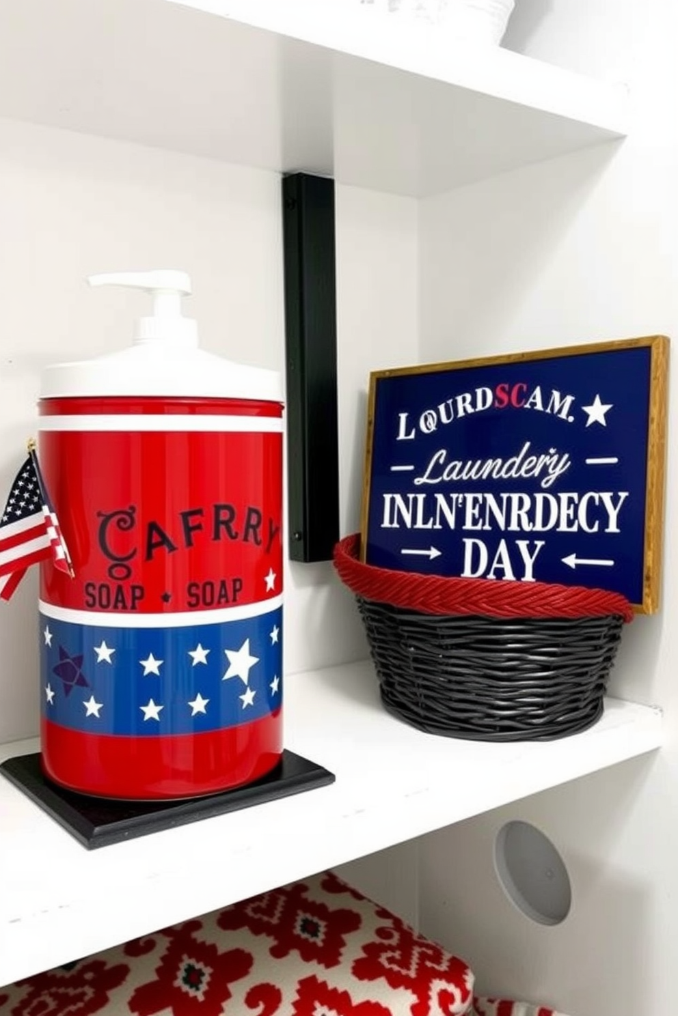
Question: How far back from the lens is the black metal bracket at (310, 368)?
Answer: 93.0 cm

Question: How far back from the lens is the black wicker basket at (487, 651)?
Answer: 78.5 cm

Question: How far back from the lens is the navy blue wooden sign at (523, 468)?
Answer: 86.1 cm

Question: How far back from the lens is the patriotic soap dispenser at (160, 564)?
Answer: 69.4 cm

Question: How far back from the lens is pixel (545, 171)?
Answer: 89.8 cm

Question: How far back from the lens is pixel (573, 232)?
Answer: 88.2 cm

